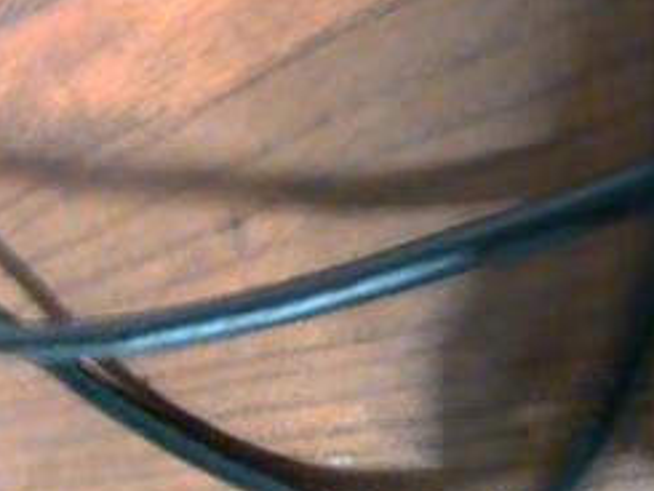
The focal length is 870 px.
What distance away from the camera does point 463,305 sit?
0.330 ft

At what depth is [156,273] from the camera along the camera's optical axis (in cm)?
13.6

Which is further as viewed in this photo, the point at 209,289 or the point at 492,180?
the point at 209,289

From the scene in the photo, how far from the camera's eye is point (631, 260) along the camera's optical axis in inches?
3.34

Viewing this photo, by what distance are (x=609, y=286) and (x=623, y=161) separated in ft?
0.045

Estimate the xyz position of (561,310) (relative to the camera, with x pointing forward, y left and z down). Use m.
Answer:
(0.092, -0.026, 0.007)

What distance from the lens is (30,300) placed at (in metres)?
0.160

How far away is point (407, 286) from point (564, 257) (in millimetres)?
22

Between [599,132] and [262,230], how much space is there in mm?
51

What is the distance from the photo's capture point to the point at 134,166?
13.2 centimetres

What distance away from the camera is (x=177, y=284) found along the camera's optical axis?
0.134 m

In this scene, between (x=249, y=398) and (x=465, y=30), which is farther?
(x=249, y=398)

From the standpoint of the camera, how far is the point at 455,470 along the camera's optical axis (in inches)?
4.27

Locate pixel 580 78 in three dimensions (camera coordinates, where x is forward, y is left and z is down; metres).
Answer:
(0.083, -0.025, -0.017)

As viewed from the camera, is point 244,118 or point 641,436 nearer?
point 641,436

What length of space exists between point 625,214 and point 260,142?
5.0 centimetres

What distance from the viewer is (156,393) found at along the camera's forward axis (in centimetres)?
14.5

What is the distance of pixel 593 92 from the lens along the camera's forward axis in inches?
3.26

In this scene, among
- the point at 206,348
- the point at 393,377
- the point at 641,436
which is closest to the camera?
the point at 641,436

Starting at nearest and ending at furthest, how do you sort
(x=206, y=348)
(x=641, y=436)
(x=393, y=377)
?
(x=641, y=436), (x=393, y=377), (x=206, y=348)

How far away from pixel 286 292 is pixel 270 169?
1.6 cm

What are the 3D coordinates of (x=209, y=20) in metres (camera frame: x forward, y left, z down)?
(0.115, 0.014, -0.028)

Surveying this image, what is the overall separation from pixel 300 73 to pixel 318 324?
0.032 meters
